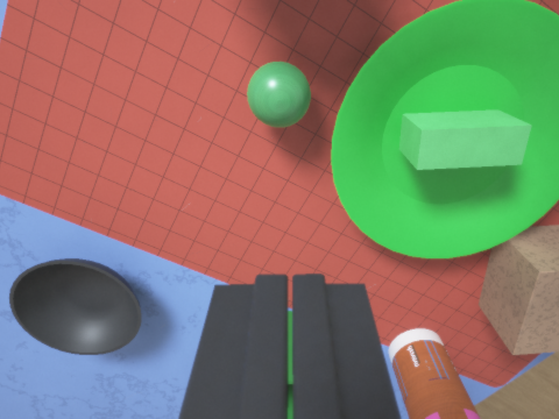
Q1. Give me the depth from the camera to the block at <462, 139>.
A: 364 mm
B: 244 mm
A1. B

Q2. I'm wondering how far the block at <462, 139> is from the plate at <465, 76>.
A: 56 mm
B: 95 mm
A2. A

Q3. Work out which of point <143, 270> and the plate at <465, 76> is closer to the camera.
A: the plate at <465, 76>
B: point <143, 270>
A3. A

